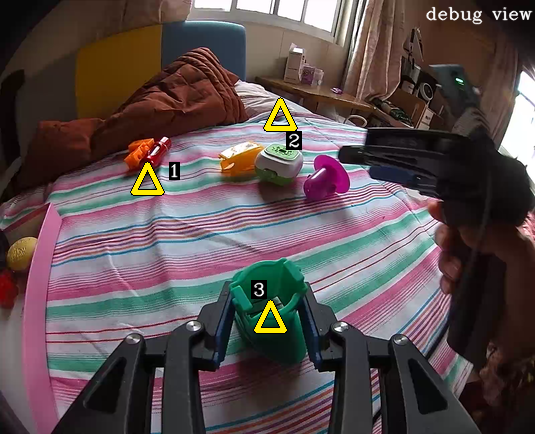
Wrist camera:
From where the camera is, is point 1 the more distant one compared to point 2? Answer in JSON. {"result": false}
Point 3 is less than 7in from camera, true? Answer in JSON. {"result": true}
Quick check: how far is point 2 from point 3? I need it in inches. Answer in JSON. {"result_in": 18.8}
